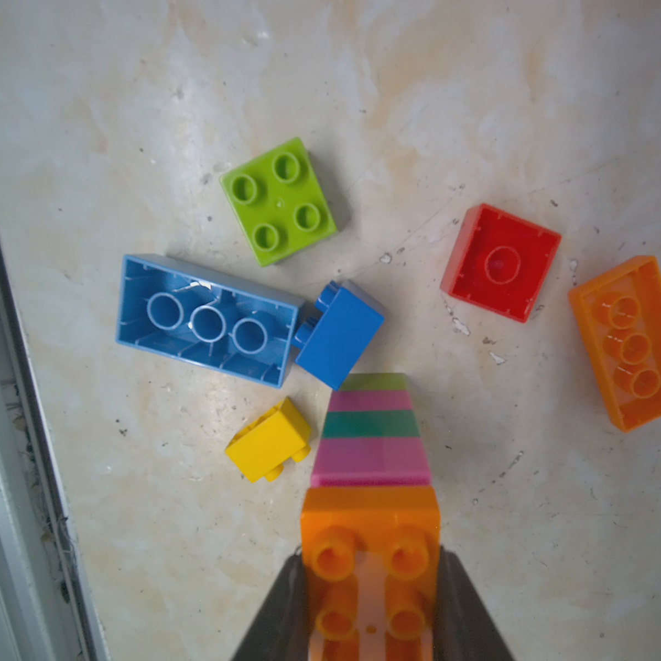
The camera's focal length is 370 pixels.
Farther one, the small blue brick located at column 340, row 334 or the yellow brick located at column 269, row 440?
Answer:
The yellow brick is the farther one.
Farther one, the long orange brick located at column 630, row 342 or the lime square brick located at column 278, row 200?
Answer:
The long orange brick is the farther one.
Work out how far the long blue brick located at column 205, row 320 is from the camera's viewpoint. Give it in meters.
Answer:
0.144m or so.
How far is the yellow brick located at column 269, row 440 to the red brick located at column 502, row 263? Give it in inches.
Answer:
Around 4.6in, point to point.
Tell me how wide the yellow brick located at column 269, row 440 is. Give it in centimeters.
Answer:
Close to 2.1cm.
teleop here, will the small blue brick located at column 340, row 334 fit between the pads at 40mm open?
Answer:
yes
